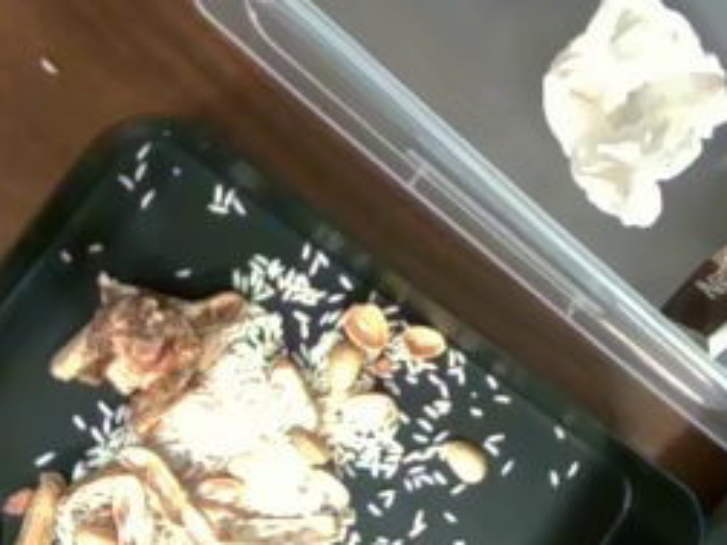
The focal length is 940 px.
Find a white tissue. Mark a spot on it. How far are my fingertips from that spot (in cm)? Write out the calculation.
Where the fingertips would meet: pixel (451, 482), depth ≈ 9.5 cm
White tissue: pixel (641, 96), depth ≈ 34.7 cm
Ahead = object depth - fingertip depth = 34.7 - 9.5 = 25.2 cm
Right of the fingertips ≈ 6.8 cm
Down from the fingertips ≈ -5.4 cm
Straight-line distance = √(ahead² + right² + down²) = √(25.2² + 6.8² + (-5.4)²) = 26.7 cm
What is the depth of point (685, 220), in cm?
39.6
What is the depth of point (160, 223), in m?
0.328
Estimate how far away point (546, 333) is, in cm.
38.0
